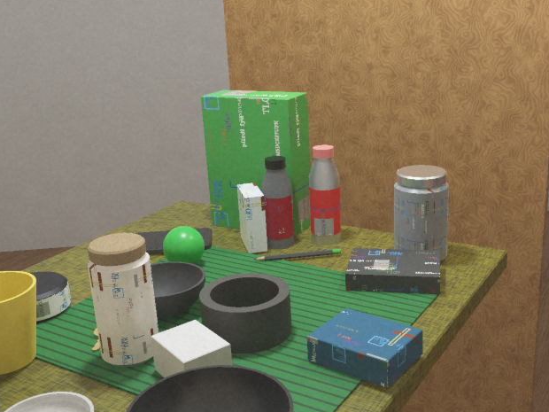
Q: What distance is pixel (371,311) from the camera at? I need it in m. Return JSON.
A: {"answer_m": 0.787}
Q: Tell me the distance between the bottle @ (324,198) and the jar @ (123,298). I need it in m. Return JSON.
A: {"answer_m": 0.388}
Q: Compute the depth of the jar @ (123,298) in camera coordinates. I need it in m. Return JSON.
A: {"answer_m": 0.673}
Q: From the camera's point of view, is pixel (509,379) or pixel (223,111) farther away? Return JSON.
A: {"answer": "pixel (509,379)"}
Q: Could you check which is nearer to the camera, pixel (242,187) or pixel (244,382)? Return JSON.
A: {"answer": "pixel (244,382)"}
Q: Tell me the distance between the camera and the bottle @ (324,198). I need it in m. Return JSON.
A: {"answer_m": 0.976}
